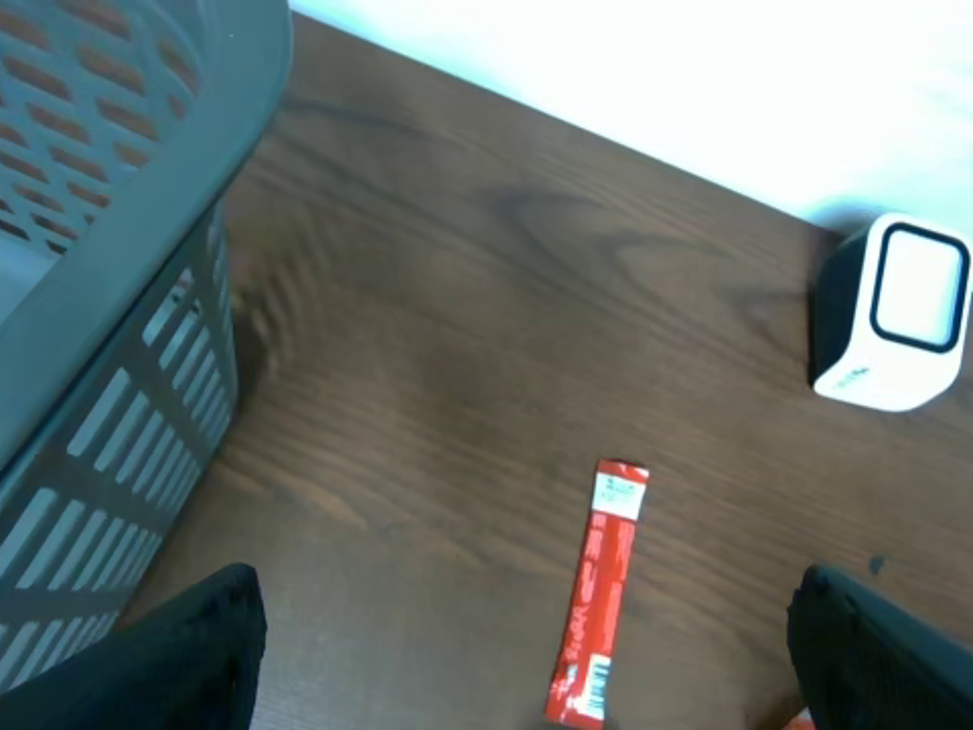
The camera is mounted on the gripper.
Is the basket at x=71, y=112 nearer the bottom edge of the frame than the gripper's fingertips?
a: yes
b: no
b

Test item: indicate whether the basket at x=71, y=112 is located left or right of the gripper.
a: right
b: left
b

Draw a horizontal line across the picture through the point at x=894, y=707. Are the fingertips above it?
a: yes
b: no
a

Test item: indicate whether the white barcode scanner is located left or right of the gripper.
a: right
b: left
a

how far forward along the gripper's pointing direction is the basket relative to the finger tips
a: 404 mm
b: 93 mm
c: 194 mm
c

